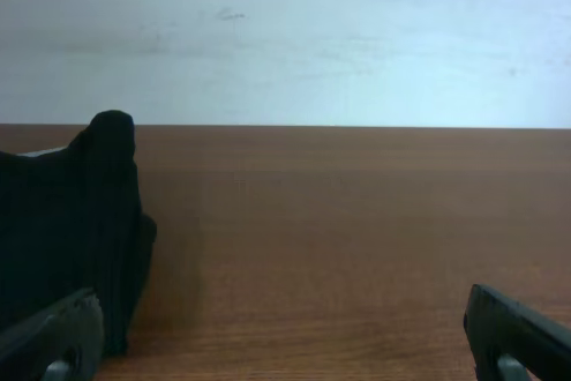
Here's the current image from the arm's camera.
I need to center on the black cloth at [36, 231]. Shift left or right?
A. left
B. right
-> A
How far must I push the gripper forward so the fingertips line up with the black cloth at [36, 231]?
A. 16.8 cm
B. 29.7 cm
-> A
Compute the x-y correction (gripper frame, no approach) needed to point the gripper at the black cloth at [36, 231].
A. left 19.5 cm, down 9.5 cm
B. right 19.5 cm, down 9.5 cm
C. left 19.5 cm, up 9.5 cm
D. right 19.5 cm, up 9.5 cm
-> A
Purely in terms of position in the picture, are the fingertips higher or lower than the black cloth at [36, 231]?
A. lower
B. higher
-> A
